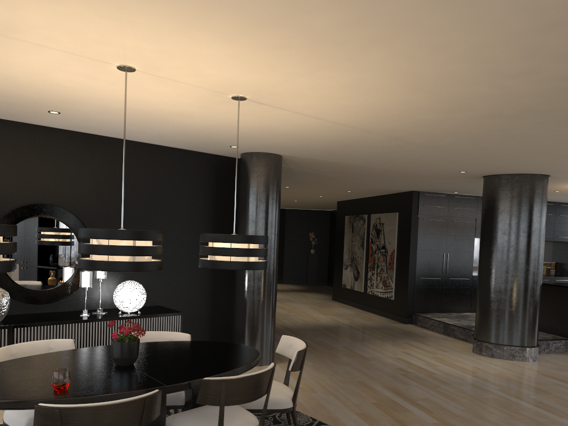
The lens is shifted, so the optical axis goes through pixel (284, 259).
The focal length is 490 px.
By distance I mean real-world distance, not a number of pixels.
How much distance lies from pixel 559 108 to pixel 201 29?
2.80 meters

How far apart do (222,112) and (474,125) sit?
2230 millimetres

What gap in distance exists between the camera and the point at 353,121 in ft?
14.4

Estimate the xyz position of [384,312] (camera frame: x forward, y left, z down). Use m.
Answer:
(10.89, -2.23, 1.17)

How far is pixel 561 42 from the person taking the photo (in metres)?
2.54

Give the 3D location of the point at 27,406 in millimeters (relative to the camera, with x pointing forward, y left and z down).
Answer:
(2542, 1332, 760)

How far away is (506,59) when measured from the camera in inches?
110

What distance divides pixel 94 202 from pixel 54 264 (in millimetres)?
812

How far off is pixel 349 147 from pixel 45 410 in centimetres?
430

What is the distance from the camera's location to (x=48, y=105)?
426cm

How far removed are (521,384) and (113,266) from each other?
5.15 metres

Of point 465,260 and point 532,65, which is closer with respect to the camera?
point 532,65

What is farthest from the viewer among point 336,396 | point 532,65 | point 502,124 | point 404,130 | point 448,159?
point 448,159

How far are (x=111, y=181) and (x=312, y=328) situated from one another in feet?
16.0

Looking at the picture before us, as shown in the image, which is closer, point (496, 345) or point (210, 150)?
point (210, 150)

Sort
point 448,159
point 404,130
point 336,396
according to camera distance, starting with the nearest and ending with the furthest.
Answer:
point 404,130 < point 336,396 < point 448,159

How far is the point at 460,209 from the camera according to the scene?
10.3 metres

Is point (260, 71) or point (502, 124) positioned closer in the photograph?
point (260, 71)

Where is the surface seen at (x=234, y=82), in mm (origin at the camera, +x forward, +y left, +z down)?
(3429, 344, -1239)

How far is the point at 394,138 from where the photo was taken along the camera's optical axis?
5069 millimetres

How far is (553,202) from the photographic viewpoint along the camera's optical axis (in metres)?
11.1

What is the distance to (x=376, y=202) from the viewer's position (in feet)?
37.3

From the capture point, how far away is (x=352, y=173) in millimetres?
7844
